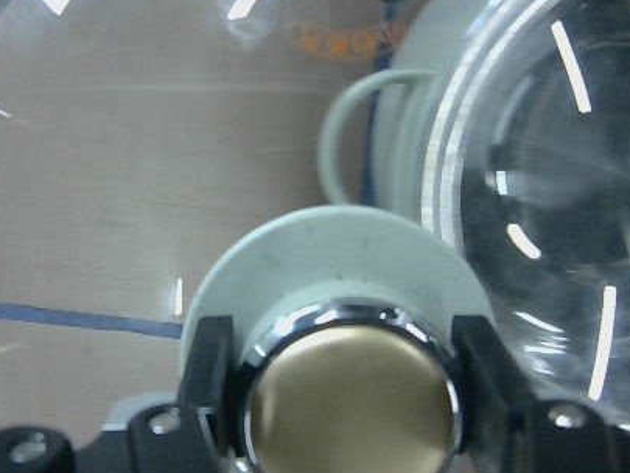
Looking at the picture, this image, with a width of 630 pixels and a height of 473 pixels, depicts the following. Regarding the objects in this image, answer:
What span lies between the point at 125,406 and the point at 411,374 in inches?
1.94

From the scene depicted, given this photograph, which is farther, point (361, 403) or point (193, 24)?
point (193, 24)

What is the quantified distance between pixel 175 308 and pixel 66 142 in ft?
0.40

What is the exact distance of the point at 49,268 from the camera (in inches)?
16.89

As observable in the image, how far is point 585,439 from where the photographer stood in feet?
0.35

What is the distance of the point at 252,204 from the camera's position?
1.460 ft

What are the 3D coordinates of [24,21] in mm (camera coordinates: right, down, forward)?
(-84, -62, 203)

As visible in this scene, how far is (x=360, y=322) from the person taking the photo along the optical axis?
13.0 centimetres

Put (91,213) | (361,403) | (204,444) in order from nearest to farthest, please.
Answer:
(204,444)
(361,403)
(91,213)

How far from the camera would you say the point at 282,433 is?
133mm

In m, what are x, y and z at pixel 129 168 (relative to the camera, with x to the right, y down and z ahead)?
(-0.109, -0.040, 0.424)

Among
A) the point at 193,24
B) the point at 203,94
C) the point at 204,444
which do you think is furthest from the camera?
the point at 203,94

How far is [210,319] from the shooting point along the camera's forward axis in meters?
0.15

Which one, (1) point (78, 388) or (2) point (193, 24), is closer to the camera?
(2) point (193, 24)

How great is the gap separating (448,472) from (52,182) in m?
0.33

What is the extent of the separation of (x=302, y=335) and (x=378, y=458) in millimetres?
26

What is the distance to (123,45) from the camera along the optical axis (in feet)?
1.17

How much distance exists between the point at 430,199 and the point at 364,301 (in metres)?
0.11

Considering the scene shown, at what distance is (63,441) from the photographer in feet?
0.35

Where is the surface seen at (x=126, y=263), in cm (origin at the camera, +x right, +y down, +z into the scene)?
(-11.6, 1.7, 44.7)

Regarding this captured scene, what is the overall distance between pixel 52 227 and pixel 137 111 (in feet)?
0.29

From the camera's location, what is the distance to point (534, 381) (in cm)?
25.6

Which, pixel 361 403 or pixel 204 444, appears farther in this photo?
pixel 361 403
